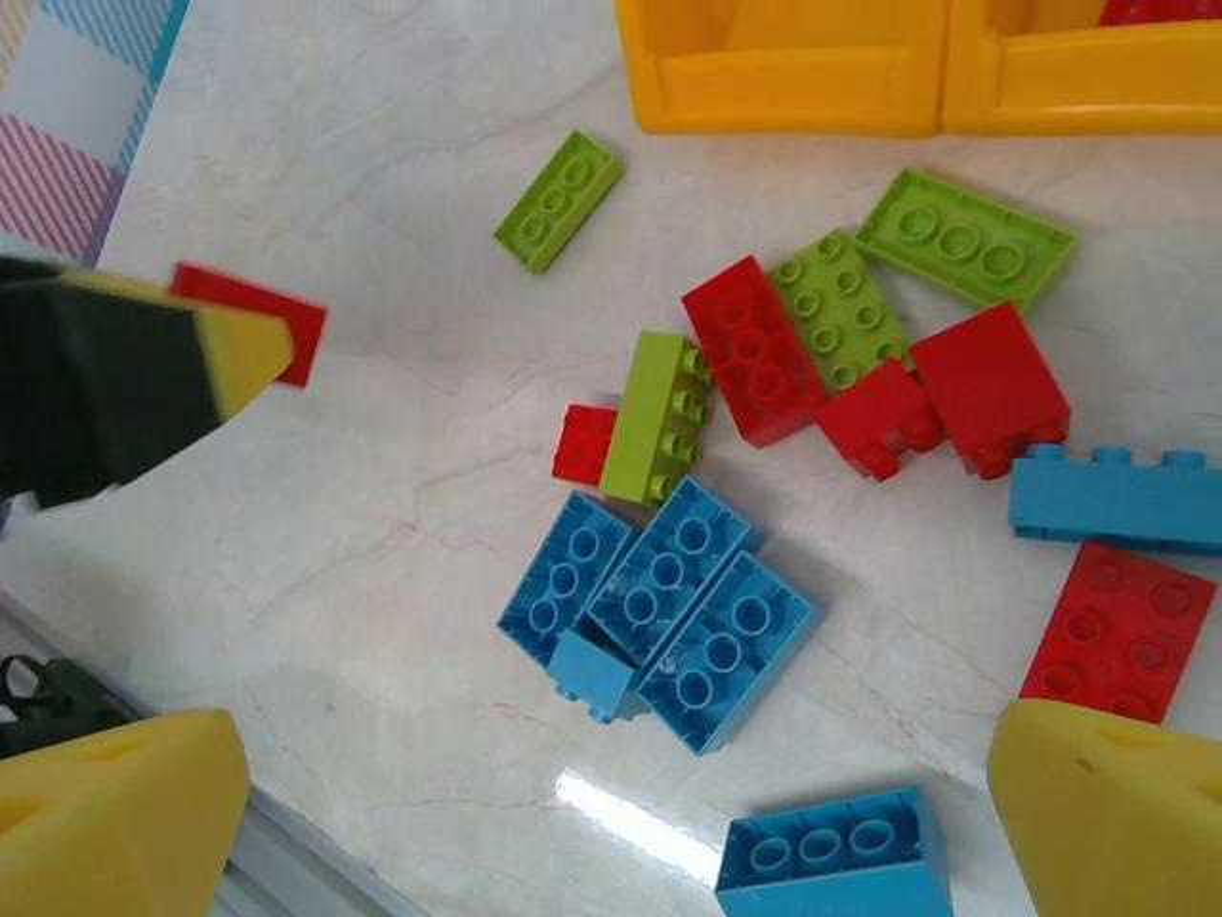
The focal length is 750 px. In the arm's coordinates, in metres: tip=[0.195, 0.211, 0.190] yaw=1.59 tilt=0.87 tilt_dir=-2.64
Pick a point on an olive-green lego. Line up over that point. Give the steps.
Olive-green lego: pixel (850, 333)
Spot straight below the gripper: (879, 703)
Error right in the picture ≈ 0.006 m (measured in the arm's xy plane; from this camera angle, the point appears left of the landing spot)
Error up in the picture ≈ 0.125 m
Picture right, in the arm's axes = (cos(yaw), sin(yaw)) = (cos(1.59), sin(1.59)) = (-0.019, 1.000)
Picture up, in the arm's axes = (-sin(yaw), cos(yaw)) = (-1.000, -0.019)
Move = error right × picture right + error up × picture up = 0.006 × (-0.019, 1.000) + 0.125 × (-1.000, -0.019) = (-0.125, 0.004) m
Goal = tip + move = (0.195, 0.211) + (-0.125, 0.004) = (0.070, 0.215) m
Length of the move = √((-0.125)² + 0.004²) = 0.125 m
Lined up already (within 0.02 m)? 0.125 ≥ 0.02, so no
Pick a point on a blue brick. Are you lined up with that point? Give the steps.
Blue brick: pixel (1114, 501)
Spot straight below the gripper: (879, 703)
Error right in the picture ≈ 0.072 m
Error up in the picture ≈ 0.052 m
Picture right, in the arm's axes = (cos(yaw), sin(yaw)) = (cos(1.59), sin(1.59)) = (-0.019, 1.000)
Picture up, in the arm's axes = (-sin(yaw), cos(yaw)) = (-1.000, -0.019)
Move = error right × picture right + error up × picture up = 0.072 × (-0.019, 1.000) + 0.052 × (-1.000, -0.019) = (-0.053, 0.071) m
Goal = tip + move = (0.195, 0.211) + (-0.053, 0.071) = (0.142, 0.282) m
Length of the move = √((-0.053)² + 0.071²) = 0.089 m
Lined up (within 0.02 m)? 0.089 ≥ 0.02, so no
